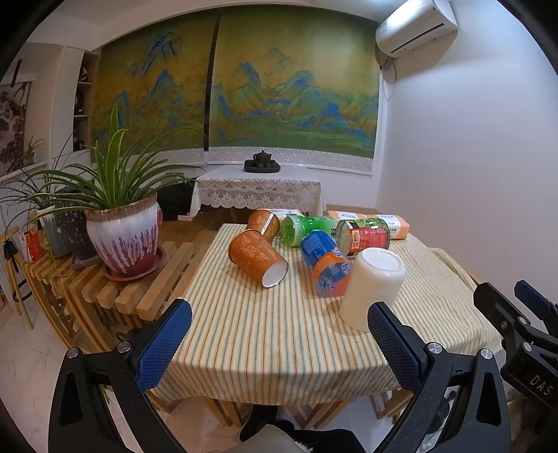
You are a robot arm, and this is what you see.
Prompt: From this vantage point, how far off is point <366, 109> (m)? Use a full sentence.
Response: From where the picture was taken, point <366, 109> is about 1.555 metres away.

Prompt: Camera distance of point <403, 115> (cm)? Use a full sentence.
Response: The distance between the lens and point <403, 115> is 130.3 centimetres.

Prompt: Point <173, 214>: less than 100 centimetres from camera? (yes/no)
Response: No

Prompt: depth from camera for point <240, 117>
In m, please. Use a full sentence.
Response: The distance from the camera to point <240, 117> is 1.603 metres.

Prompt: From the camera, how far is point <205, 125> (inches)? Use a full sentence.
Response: The z-distance from the camera to point <205, 125> is 63.0 inches.

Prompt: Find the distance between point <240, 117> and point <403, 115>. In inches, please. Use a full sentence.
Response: distance from point <240, 117> to point <403, 115> is roughly 53.6 inches

